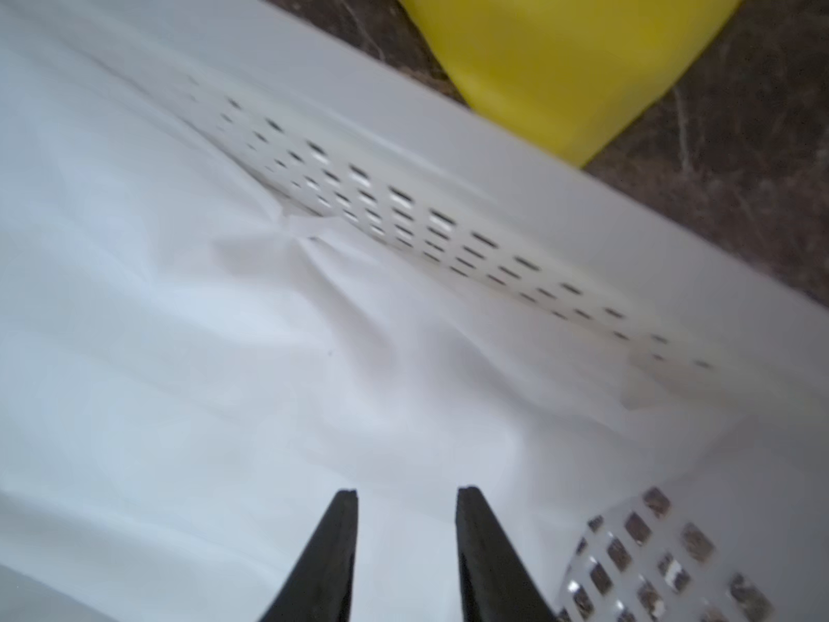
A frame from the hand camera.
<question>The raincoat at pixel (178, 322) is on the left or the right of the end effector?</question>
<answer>left</answer>
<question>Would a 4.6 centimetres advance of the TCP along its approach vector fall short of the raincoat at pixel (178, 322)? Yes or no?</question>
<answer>Yes.</answer>
